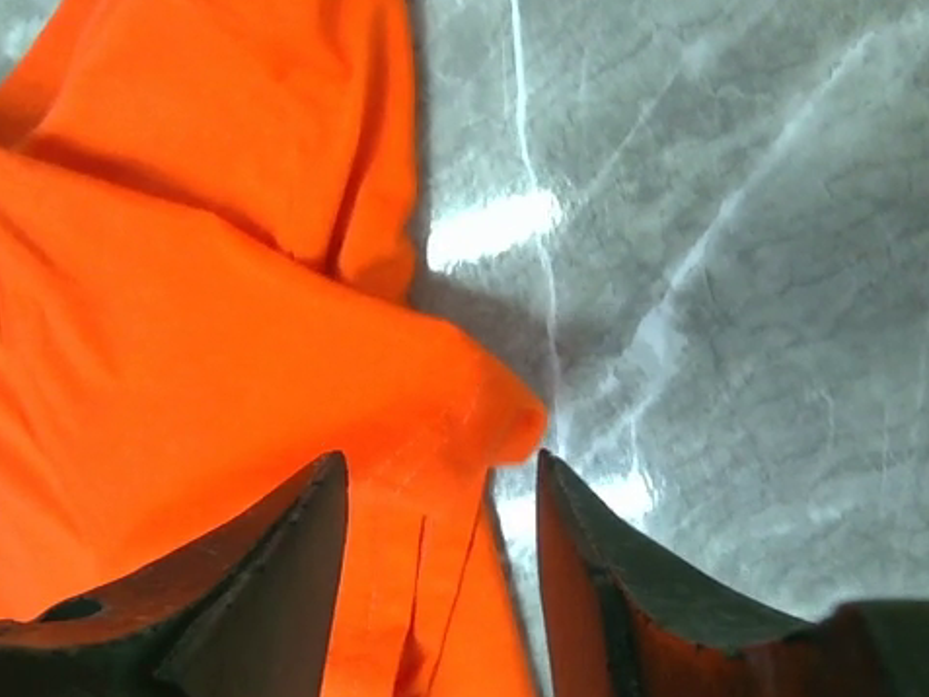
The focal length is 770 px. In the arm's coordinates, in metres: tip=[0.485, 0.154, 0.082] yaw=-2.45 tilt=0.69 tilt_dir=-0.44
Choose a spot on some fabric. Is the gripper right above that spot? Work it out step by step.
Fabric: pixel (123, 285)
Going straight down, the gripper lands at: (509, 407)
Gap right in the picture ≈ -0.119 m
Gap up in the picture ≈ 0.026 m
Picture right, in the arm's axes = (cos(yaw), sin(yaw)) = (cos(-2.45), sin(-2.45)) = (-0.770, -0.638)
Picture up, in the arm's axes = (-sin(yaw), cos(yaw)) = (0.638, -0.770)
Move = gap right * picture right + gap up * picture up = -0.119 * (-0.770, -0.638) + 0.026 * (0.638, -0.770) = (0.108, 0.056) m
New position = tip + move = (0.485, 0.154) + (0.108, 0.056) = (0.593, 0.210) m
Length of the move = sqrt(0.108^2 + 0.056^2) = 0.122 m
Lined up (within 0.02 m)? 0.122 >= 0.02, so no
